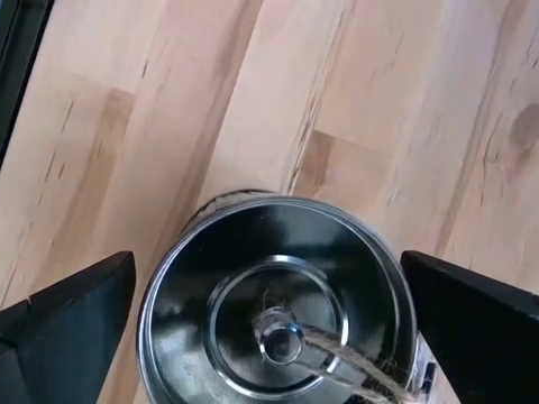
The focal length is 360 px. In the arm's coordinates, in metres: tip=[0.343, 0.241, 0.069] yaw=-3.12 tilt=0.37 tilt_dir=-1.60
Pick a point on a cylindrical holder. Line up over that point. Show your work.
Cylindrical holder: pixel (273, 297)
Where the gripper would land: (275, 263)
Gap right in the image ~ -0.002 m
Gap up in the image ~ -0.007 m
Image right, in the arm's axes = (cos(yaw), sin(yaw)) = (cos(-3.12), sin(-3.12)) = (-1.000, -0.022)
Image up, in the arm's axes = (-sin(yaw), cos(yaw)) = (0.022, -1.000)
Move = gap right * image right + gap up * image up = -0.002 * (-1.000, -0.022) + (-0.007) * (0.022, -1.000) = (0.002, 0.007) m
Goal = tip + move = (0.343, 0.241) + (0.002, 0.007) = (0.345, 0.248) m
Distance to move = sqrt(0.002**2 + 0.007**2) = 0.007 m
Lined up already (within 0.02 m)? 0.007 < 0.02, so yes
